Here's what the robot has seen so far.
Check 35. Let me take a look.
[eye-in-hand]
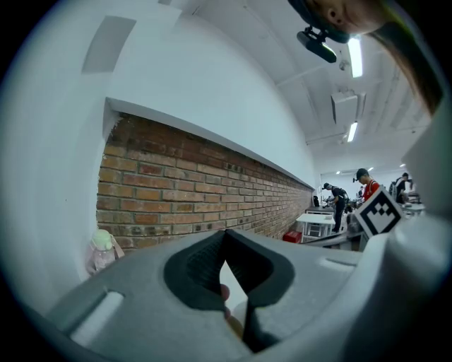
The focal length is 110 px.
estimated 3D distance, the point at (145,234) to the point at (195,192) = 1 ft
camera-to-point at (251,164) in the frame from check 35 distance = 3 ft
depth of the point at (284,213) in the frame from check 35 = 5 ft
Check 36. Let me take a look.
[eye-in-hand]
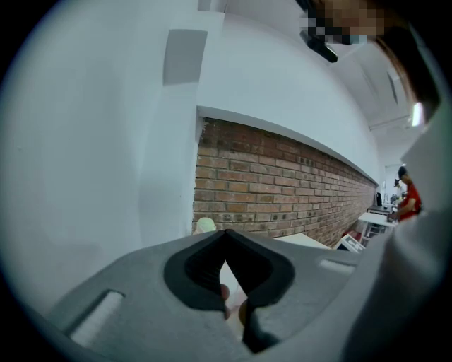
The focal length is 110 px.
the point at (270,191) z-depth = 2 ft
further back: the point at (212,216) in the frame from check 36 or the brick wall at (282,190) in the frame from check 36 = the brick wall at (282,190) in the frame from check 36
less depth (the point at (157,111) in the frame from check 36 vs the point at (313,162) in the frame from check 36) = the point at (157,111) in the frame from check 36
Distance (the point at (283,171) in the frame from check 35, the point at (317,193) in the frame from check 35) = 15 ft
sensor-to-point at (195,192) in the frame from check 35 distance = 2 ft
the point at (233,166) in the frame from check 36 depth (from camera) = 2 ft
